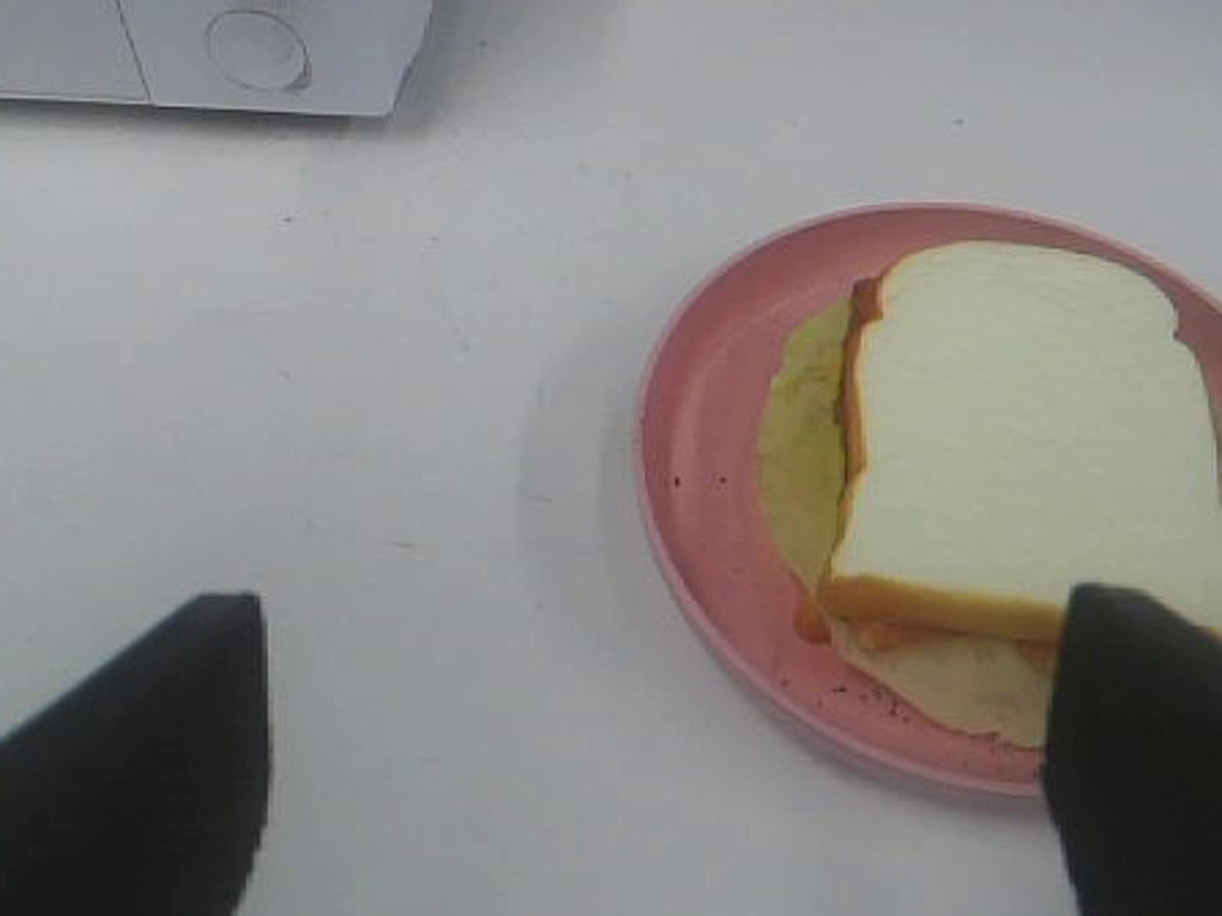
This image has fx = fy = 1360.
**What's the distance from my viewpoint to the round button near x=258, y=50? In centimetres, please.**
50.1 cm

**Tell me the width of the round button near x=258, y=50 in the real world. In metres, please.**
0.035 m

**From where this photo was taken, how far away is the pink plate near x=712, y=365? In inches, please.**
17.5 in

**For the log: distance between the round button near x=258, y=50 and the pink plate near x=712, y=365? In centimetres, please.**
20.7 cm

